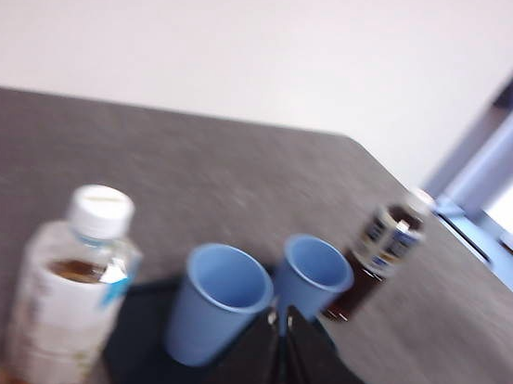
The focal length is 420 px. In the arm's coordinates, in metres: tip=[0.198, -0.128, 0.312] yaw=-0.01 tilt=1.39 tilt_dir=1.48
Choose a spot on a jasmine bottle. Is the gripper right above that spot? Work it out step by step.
Jasmine bottle: at (64, 301)
Where the gripper would land: below the image
Gap right in the image ~ -0.087 m
Gap up in the image ~ 0.102 m
Image right, in the arm's axes = (cos(yaw), sin(yaw)) = (cos(-0.01), sin(-0.01)) = (1.000, -0.010)
Image up, in the arm's axes = (-sin(yaw), cos(yaw)) = (0.010, 1.000)
Move = gap right * image right + gap up * image up = -0.087 * (1.000, -0.010) + 0.102 * (0.010, 1.000) = (-0.086, 0.103) m
Target = tip + move = (0.198, -0.128) + (-0.086, 0.103) = (0.112, -0.025) m
Length of the move = sqrt((-0.086)**2 + 0.103**2) = 0.134 m
Lined up (within 0.02 m)? 0.134 >= 0.02, so no
